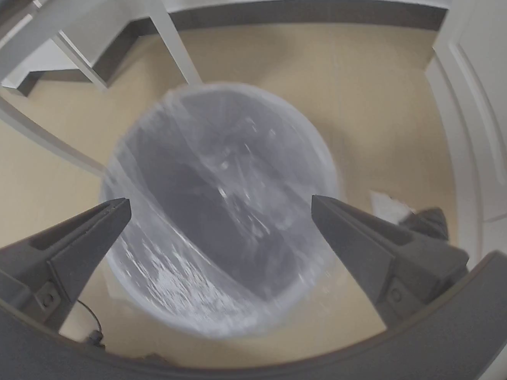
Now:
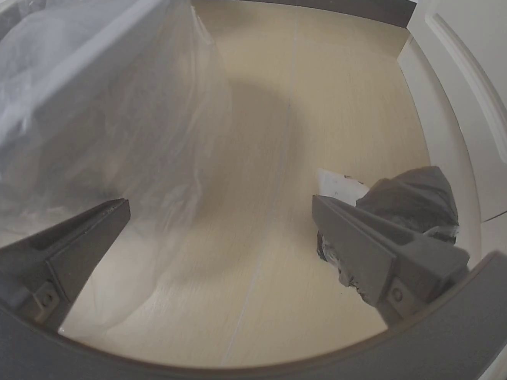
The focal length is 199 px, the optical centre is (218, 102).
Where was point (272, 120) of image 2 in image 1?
[331, 154]
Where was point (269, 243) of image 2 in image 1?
hidden
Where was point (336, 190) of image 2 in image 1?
[383, 209]
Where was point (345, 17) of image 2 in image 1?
[375, 30]
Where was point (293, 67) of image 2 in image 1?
[340, 99]
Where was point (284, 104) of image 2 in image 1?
[338, 138]
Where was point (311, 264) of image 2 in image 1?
hidden
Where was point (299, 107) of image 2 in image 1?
[351, 139]
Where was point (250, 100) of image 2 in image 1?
hidden
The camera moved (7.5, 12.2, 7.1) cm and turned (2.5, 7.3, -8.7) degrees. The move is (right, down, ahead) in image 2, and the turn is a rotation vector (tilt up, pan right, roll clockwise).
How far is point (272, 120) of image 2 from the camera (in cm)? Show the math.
Match in image 1: (331, 154)
Lens distortion: too large to triangulate
Depth by eye ≈ 31.0 cm
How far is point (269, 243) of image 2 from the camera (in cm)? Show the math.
Match in image 1: hidden, so can't triangulate
Depth by eye ≈ 20.0 cm
